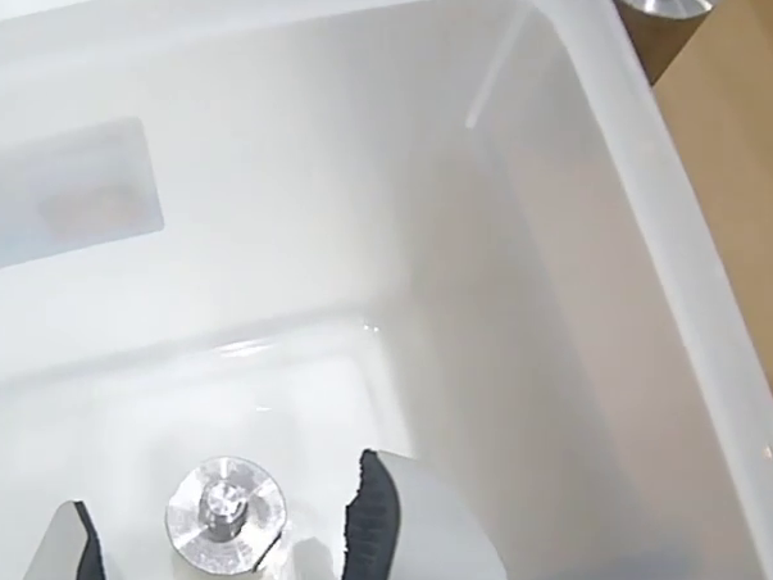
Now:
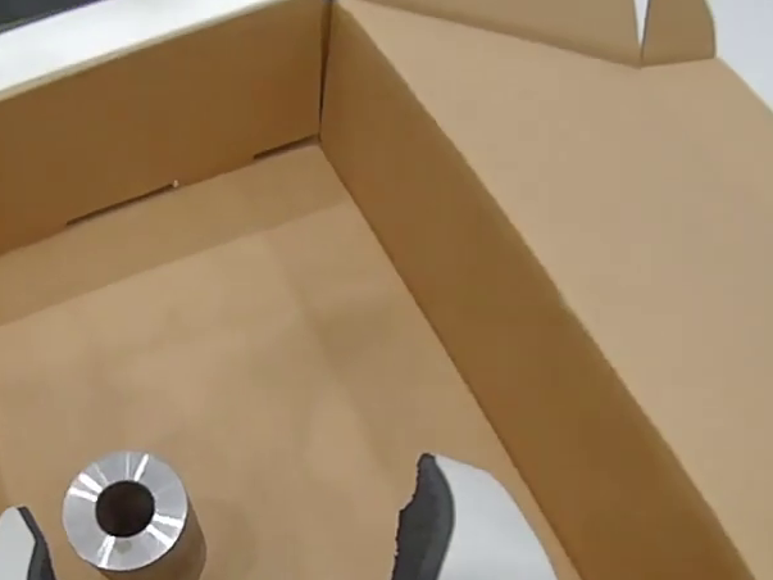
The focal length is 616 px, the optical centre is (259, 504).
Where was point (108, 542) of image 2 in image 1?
out of view
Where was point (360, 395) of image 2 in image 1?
[762, 6]
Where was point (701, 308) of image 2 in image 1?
out of view
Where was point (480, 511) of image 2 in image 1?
moved
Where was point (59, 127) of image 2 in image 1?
out of view
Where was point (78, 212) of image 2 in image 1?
out of view
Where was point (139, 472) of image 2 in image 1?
out of view
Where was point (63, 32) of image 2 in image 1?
out of view
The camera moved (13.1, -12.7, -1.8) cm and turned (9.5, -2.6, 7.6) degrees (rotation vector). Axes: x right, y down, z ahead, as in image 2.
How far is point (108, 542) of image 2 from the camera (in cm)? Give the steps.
In image 1: out of view, so can't triangulate
Estimated depth ≈ 17.8 cm
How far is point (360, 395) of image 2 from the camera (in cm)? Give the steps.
In image 1: (762, 6)
Lens distortion: too large to triangulate
Estimated depth ≈ 24.4 cm
